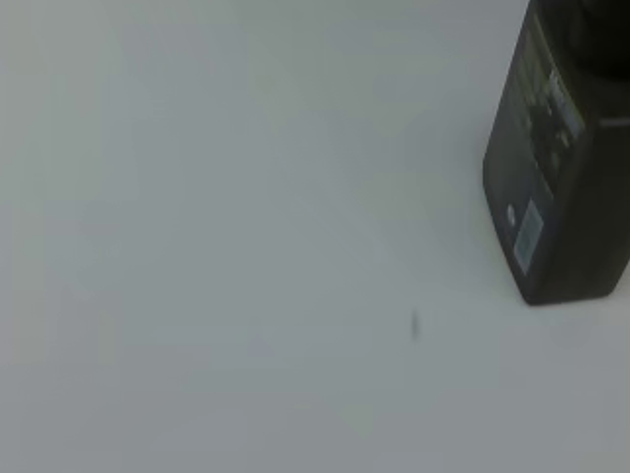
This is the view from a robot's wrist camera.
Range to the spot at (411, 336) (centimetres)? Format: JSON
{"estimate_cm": 43.1}

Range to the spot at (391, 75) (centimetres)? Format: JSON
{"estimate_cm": 50.8}

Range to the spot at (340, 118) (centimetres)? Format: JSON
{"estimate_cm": 49.1}

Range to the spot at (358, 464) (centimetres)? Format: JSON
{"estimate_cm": 40.1}

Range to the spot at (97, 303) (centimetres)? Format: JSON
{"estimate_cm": 43.0}

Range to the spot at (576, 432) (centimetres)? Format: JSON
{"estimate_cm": 41.4}

